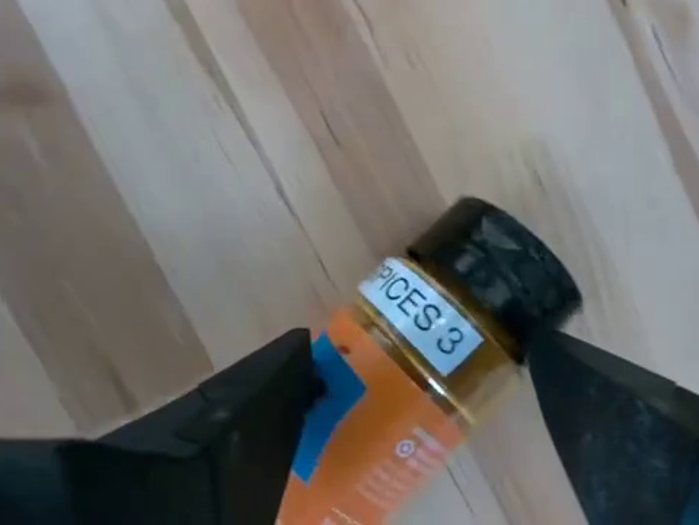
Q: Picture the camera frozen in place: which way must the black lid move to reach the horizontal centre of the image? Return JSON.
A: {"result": "left"}
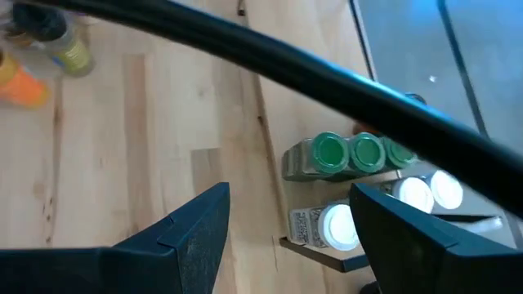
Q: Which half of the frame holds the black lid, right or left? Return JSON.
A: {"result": "left"}
